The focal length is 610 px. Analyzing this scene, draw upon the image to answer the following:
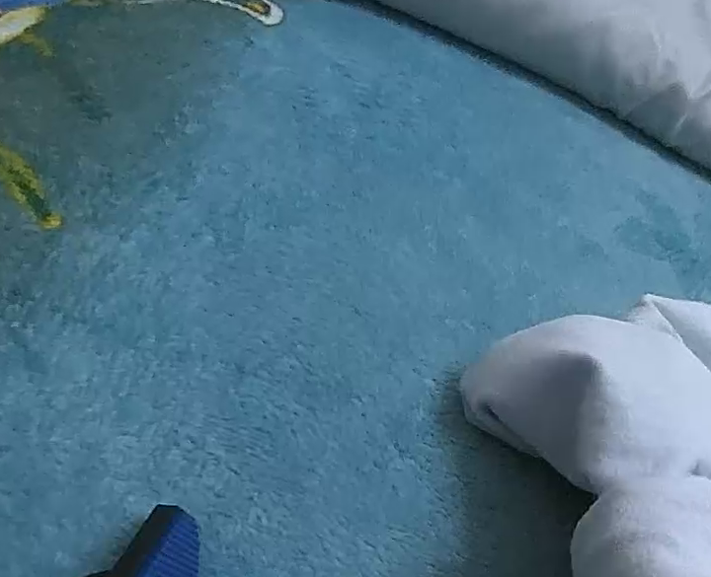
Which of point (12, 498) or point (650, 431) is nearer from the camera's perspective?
point (12, 498)

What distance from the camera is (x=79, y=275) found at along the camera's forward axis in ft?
0.47

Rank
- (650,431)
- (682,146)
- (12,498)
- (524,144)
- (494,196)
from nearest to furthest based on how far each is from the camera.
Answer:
(12,498), (650,431), (494,196), (524,144), (682,146)

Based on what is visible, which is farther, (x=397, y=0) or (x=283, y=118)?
(x=397, y=0)

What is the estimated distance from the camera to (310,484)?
131mm

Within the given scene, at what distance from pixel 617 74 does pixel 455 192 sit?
15.9 centimetres

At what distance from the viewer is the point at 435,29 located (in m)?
0.31

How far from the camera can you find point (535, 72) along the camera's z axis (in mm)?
314

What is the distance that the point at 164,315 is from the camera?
0.14m

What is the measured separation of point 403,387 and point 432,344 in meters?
0.02

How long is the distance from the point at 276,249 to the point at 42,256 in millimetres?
65

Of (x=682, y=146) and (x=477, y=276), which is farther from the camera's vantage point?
(x=682, y=146)

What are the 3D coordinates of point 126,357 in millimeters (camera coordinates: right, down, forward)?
(-54, 15, 134)

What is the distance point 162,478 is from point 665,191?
288mm

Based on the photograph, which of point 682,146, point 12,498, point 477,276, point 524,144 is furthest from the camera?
point 682,146

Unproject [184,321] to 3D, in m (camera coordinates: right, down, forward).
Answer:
(-0.042, 0.008, 0.146)

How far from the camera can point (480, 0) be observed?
28.6 centimetres

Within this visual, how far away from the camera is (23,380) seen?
4.76 inches

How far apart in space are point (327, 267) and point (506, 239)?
7.4 cm

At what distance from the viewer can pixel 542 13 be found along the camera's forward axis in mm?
288

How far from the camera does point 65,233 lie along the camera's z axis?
0.15 meters

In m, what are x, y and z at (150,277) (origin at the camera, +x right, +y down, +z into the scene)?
(-0.053, -0.003, 0.151)

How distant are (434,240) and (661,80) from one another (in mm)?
207
